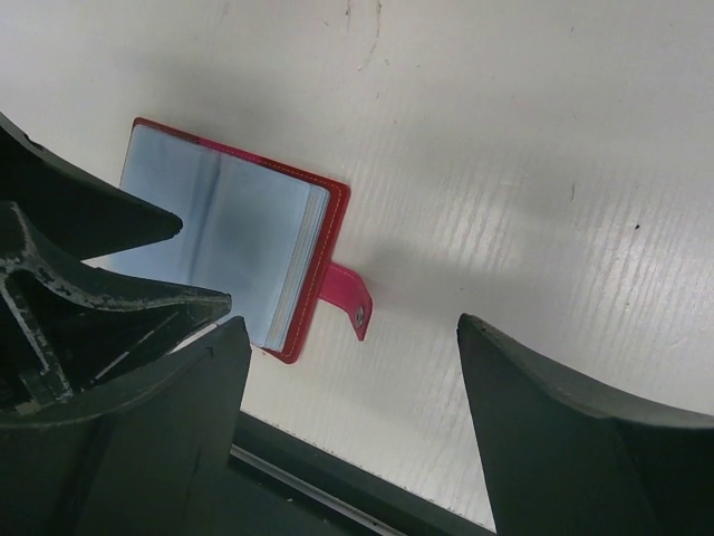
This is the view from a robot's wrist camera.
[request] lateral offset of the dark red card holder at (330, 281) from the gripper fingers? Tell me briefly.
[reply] It comes to 1.3 centimetres to the left.
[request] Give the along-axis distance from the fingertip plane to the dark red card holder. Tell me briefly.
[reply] 6.3 centimetres more.
